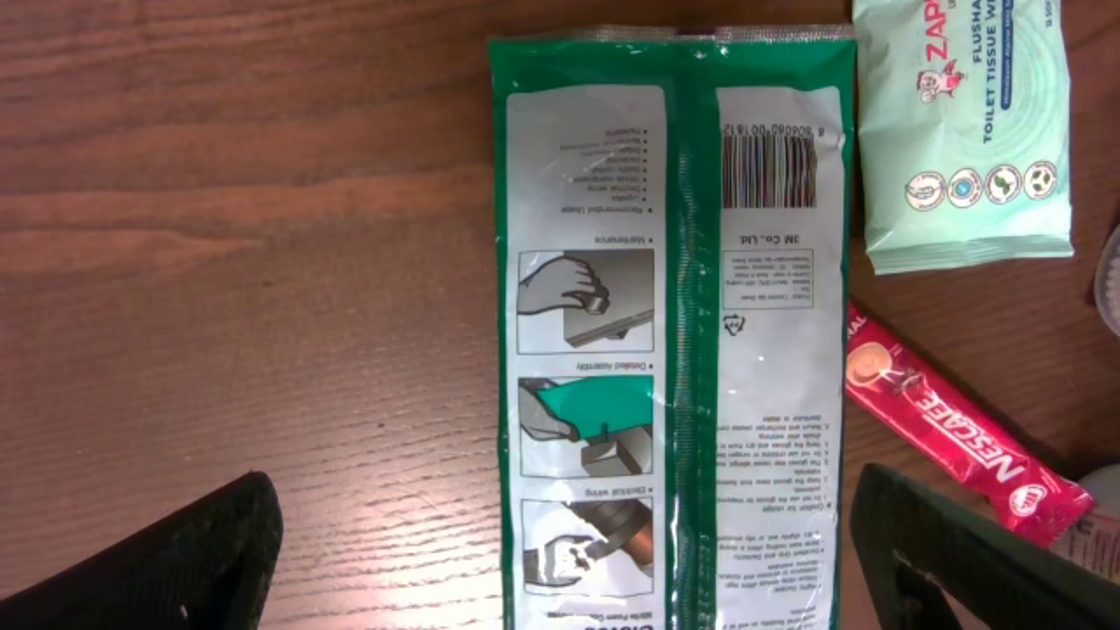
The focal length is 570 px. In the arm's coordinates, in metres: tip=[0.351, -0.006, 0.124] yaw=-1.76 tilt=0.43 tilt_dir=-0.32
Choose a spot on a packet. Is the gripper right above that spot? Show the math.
Packet: pixel (963, 60)
Spot straight below the gripper: (537, 403)
Offset right in the picture ≈ 0.151 m
Offset up in the picture ≈ 0.126 m
Picture right, in the arm's axes = (cos(yaw), sin(yaw)) = (cos(-1.76), sin(-1.76)) = (-0.188, -0.982)
Picture up, in the arm's axes = (-sin(yaw), cos(yaw)) = (0.982, -0.188)
Move = offset right * picture right + offset up * picture up = 0.151 * (-0.188, -0.982) + 0.126 * (0.982, -0.188) = (0.095, -0.172) m
Goal = tip + move = (0.351, -0.006) + (0.095, -0.172) = (0.446, -0.178) m
Distance to move = sqrt(0.095^2 + (-0.172)^2) = 0.196 m
Lined up (within 0.02 m)? 0.196 >= 0.02, so no
